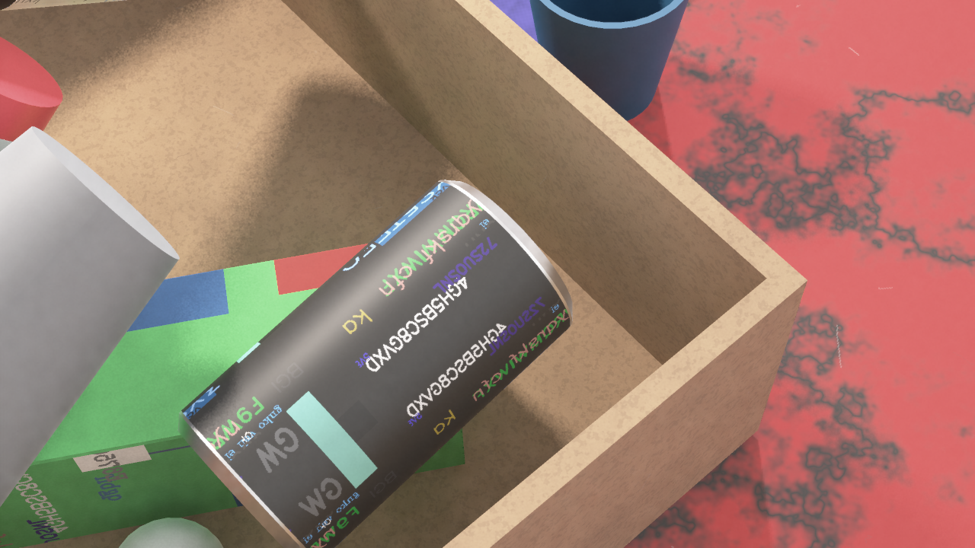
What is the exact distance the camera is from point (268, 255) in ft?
2.092

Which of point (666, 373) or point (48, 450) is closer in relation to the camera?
point (666, 373)

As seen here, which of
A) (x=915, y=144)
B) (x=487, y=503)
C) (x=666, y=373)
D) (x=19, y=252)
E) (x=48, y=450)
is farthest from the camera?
(x=915, y=144)

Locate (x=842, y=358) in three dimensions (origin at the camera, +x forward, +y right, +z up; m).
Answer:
(0.614, 0.144, -0.034)

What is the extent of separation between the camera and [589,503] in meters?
0.495

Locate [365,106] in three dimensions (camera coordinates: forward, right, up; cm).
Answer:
(67.5, -5.4, 7.5)

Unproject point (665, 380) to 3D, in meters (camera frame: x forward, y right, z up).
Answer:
(0.476, 0.056, -0.034)

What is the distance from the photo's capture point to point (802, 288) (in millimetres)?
495

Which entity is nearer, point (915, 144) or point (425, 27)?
point (425, 27)

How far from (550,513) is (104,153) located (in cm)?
29.9

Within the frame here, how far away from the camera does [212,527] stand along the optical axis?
578mm

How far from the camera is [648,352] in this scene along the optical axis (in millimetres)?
612

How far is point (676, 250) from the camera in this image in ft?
1.752

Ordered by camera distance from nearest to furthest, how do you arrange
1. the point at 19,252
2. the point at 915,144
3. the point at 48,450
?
the point at 19,252 → the point at 48,450 → the point at 915,144

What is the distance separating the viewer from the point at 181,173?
0.659 metres

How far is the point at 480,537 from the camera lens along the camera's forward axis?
1.481ft

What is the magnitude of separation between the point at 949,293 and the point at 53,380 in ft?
1.195

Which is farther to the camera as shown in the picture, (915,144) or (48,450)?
(915,144)

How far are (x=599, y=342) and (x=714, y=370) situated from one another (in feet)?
0.422

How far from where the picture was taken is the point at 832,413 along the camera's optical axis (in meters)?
0.602

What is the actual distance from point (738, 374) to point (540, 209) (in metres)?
0.130

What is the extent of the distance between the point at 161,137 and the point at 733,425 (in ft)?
0.929

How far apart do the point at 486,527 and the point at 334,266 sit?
138mm
